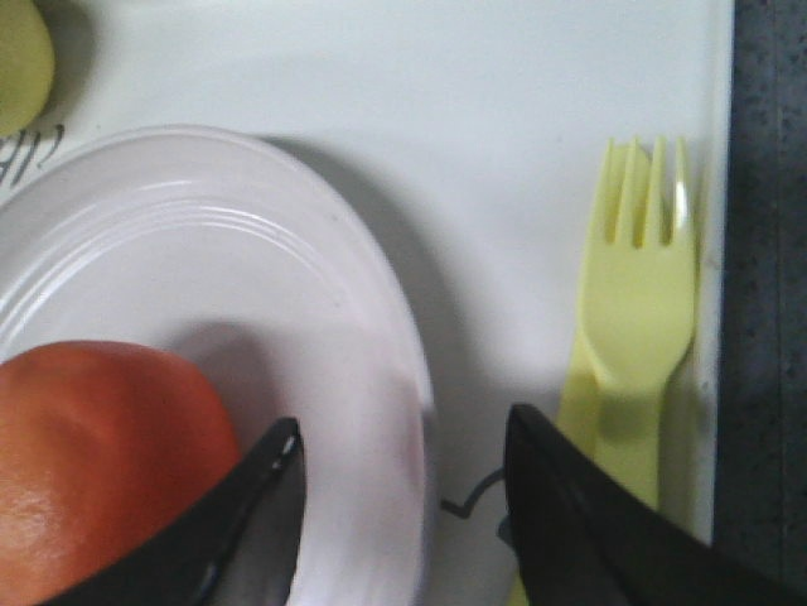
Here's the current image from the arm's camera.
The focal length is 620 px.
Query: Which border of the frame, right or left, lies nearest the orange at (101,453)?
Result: left
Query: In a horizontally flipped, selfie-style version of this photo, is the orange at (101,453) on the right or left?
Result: right
